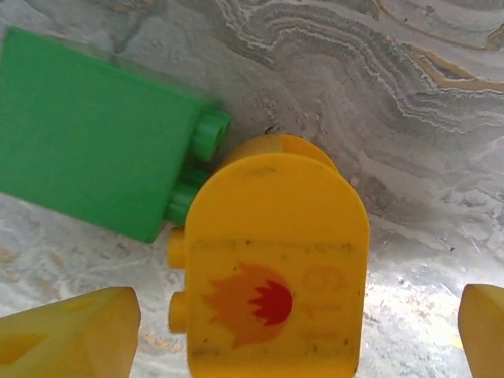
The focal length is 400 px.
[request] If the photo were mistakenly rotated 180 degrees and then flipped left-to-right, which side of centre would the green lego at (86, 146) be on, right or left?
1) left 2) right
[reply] 1
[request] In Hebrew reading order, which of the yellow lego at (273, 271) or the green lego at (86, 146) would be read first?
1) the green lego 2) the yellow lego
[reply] 2
